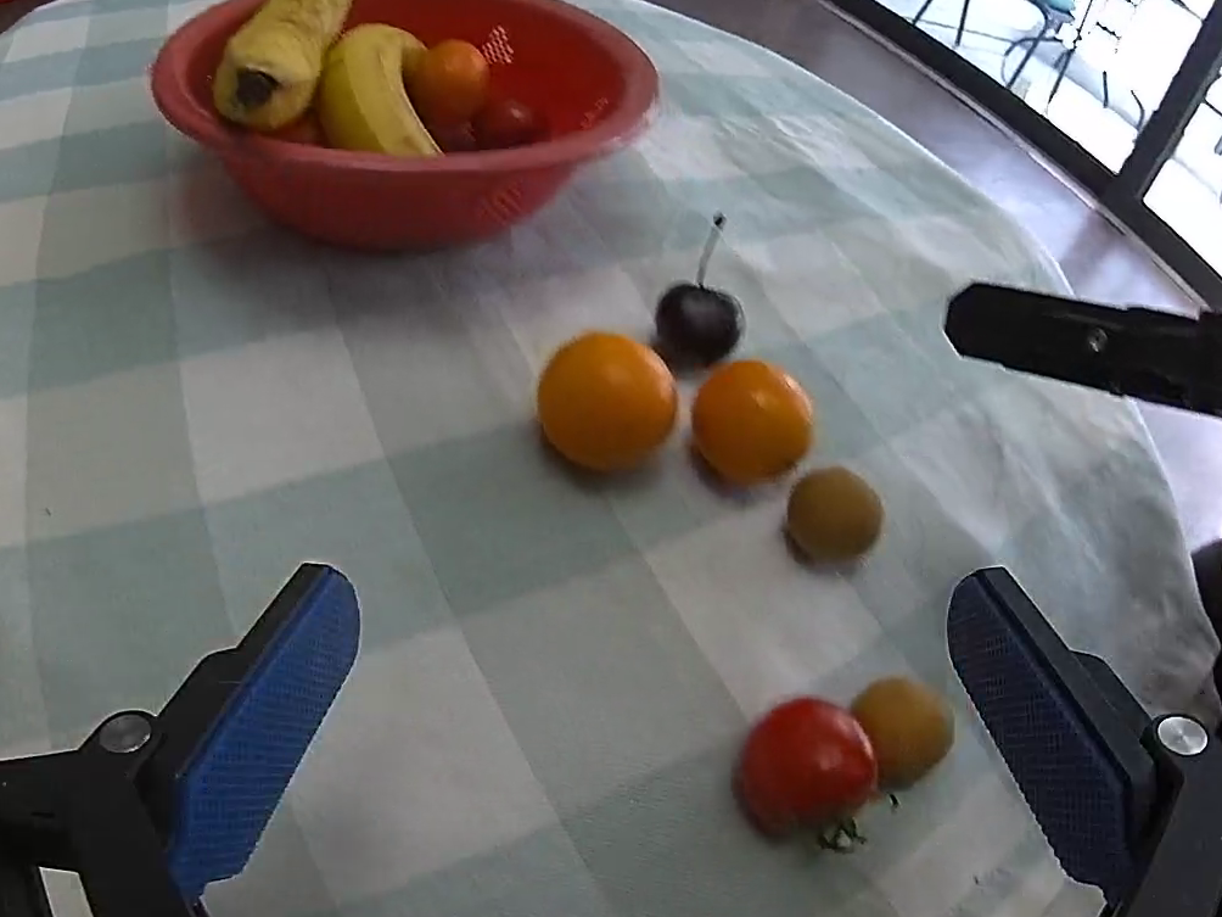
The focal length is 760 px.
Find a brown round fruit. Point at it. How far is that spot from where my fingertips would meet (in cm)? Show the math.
Where the fingertips would meet: at (648, 559), depth ≈ 13.1 cm
Brown round fruit: at (833, 520), depth ≈ 20.5 cm
Ahead = object depth - fingertip depth = 20.5 - 13.1 = 7.4 cm
Right of the fingertips ≈ 5.2 cm
Down from the fingertips ≈ 1.0 cm
Straight-line distance = √(ahead² + right² + down²) = √(7.4² + 5.2² + 1.0²) = 9.1 cm
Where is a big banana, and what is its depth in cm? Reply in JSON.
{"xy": [366, 113], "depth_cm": 24.0}
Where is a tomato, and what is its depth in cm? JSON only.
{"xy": [806, 773], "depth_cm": 14.5}
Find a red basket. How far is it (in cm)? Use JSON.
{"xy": [555, 59], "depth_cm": 32.5}
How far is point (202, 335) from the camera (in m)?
0.214
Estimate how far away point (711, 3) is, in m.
2.134
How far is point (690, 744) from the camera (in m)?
0.168
